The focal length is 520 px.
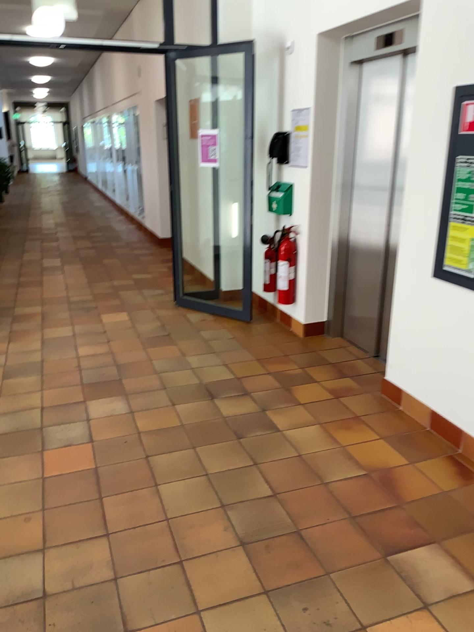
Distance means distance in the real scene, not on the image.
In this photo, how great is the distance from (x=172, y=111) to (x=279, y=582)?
404 centimetres

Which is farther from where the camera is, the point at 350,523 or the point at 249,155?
the point at 249,155

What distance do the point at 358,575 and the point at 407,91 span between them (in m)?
2.90

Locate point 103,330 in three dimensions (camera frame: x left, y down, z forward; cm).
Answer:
(111, 18, 439)

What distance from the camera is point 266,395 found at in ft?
11.0

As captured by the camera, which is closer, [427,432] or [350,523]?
[350,523]

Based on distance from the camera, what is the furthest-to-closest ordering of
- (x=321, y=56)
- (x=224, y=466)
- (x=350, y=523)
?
(x=321, y=56), (x=224, y=466), (x=350, y=523)

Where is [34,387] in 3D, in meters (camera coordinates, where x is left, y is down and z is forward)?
(1.31, 0.51, 3.40)

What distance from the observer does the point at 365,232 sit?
13.1 ft

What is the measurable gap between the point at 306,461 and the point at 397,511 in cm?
51

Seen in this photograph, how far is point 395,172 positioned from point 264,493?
93.8 inches

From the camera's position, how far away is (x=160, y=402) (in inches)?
128

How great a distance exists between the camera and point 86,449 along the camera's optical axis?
8.99 feet

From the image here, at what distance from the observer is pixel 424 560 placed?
2.03 metres

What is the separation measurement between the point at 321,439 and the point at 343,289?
170 cm

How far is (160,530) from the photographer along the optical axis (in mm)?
2178

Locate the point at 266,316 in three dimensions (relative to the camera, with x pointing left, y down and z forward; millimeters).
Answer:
(-278, 63, 4758)

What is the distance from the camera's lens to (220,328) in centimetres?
449

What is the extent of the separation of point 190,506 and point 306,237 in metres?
2.45

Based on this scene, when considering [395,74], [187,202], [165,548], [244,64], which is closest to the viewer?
[165,548]

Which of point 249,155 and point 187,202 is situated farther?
point 187,202

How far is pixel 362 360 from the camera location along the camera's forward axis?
3.91 metres

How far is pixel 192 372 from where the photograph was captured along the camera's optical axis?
12.0 ft
